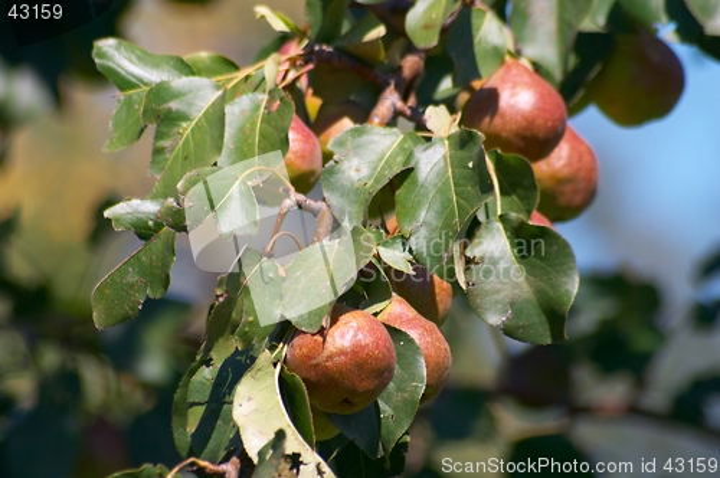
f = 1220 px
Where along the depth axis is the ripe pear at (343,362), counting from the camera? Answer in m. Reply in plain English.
The z-distance from the camera to the ripe pear at (343,362) is 0.669 m.
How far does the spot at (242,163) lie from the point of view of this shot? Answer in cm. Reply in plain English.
Measured from the camera, the spot at (242,163) is 74.9 cm away.
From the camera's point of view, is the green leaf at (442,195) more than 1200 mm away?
No.
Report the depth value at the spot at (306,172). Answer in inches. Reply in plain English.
The spot at (306,172) lies at roughly 31.2 in from the camera.
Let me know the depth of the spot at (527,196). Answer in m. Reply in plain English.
The spot at (527,196) has a depth from the camera of 0.778 m.
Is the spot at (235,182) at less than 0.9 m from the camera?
Yes.
